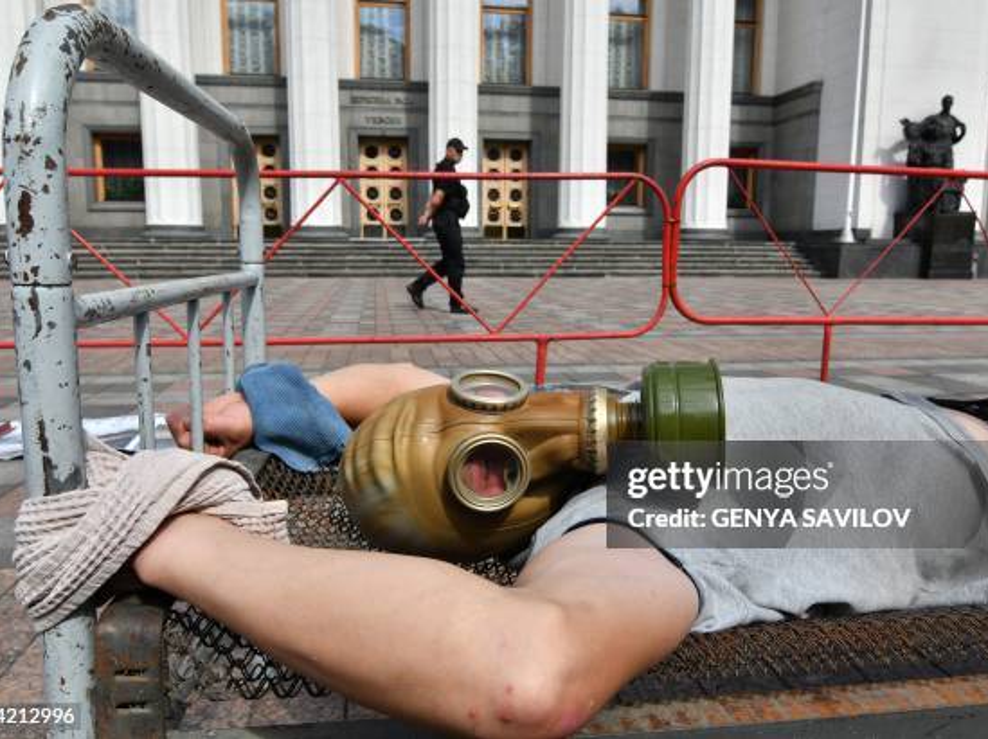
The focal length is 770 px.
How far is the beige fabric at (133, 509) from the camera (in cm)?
96.5
